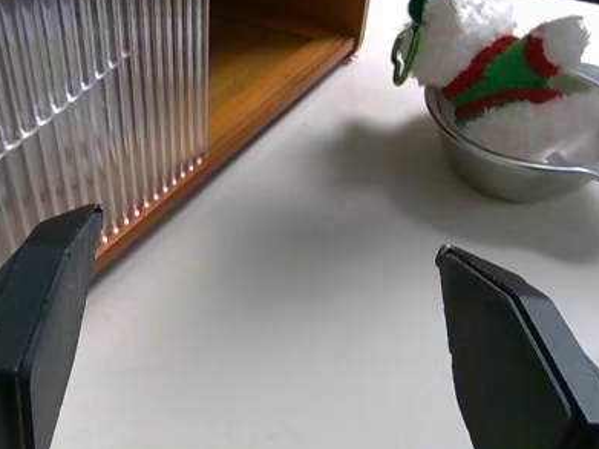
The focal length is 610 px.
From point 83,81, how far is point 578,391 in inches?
7.15

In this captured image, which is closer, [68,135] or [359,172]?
[68,135]

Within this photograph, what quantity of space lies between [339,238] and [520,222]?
0.319ft

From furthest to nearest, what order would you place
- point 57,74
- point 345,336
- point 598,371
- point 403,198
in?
point 403,198 → point 345,336 → point 57,74 → point 598,371

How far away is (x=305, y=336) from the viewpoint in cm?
24.8

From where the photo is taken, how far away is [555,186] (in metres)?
0.32

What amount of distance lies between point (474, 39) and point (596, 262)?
128mm

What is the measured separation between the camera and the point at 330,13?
0.44 meters

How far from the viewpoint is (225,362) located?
0.23 metres

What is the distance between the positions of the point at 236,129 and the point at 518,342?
26.0 centimetres

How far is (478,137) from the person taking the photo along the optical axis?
1.114 ft

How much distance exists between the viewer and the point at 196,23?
9.91 inches

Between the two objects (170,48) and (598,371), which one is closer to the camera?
(598,371)

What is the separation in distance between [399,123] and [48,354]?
1.117ft

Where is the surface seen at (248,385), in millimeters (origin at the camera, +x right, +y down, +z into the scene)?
(-19, 60, 226)

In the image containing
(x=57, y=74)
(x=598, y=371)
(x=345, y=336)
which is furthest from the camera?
(x=345, y=336)

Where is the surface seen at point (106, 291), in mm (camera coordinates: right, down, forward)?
(-82, 29, 251)

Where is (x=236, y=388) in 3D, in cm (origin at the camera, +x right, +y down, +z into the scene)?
(-2.4, 6.1, 22.4)

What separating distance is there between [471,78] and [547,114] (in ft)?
0.14

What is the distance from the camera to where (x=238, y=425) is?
0.21m

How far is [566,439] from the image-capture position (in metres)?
0.08

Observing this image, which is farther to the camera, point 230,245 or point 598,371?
point 230,245

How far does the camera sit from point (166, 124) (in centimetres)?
26.0
